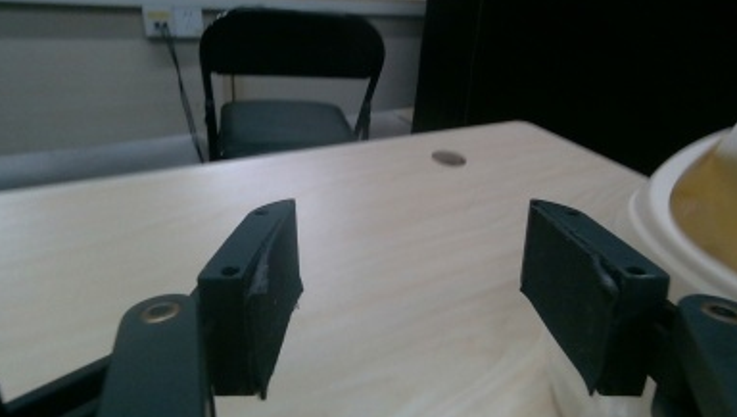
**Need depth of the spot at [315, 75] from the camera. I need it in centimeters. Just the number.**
106.1

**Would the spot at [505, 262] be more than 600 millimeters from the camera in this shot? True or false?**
false

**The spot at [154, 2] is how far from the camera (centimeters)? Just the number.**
125.2

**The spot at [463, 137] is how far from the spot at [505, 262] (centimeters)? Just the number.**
31.4

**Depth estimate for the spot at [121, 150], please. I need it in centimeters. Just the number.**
141.2

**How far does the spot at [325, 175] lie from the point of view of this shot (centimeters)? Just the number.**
51.0

